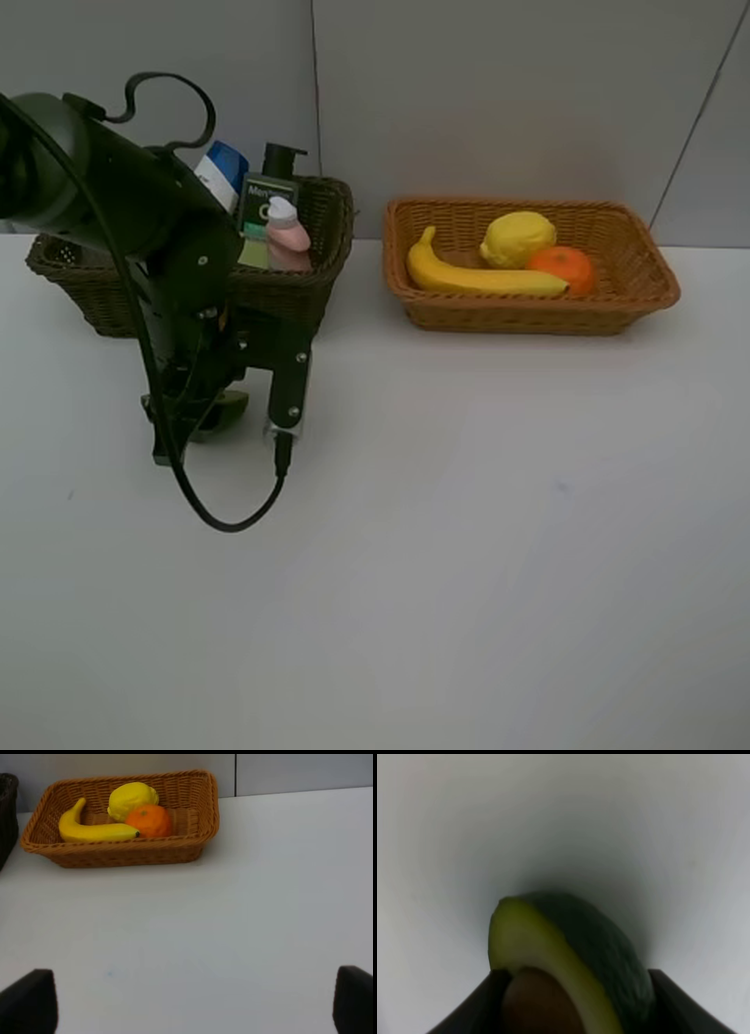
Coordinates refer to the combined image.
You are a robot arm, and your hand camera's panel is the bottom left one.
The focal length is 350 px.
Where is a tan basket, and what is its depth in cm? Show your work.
Location: (145, 853)
Endpoints: (24, 828), (218, 814)
Span in pixels = sqrt((218 - 24)^2 + (828 - 814)^2) = 195 px
True span: about 29.9 cm
Distance = focal length * true span / span in pixels = 350 * 29.9 / 195 = 53.7 cm
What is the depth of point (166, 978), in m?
0.425
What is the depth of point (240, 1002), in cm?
39.5
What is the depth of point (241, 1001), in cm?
39.6
